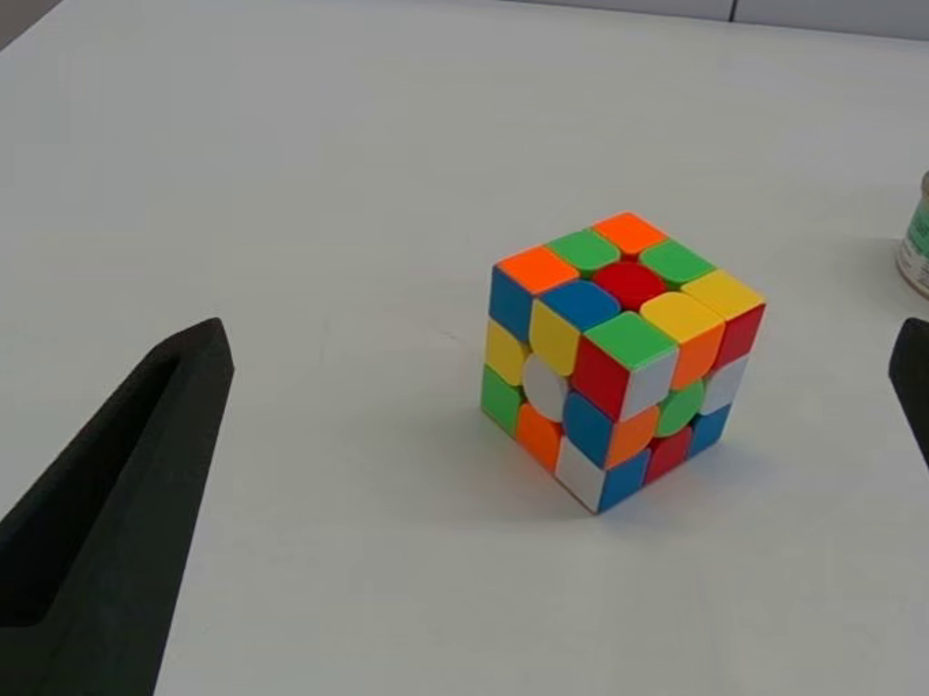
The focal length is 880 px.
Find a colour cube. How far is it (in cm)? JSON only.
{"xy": [624, 323], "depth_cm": 23.7}
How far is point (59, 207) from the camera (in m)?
0.37
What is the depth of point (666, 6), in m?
0.62
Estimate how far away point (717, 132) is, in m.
0.48
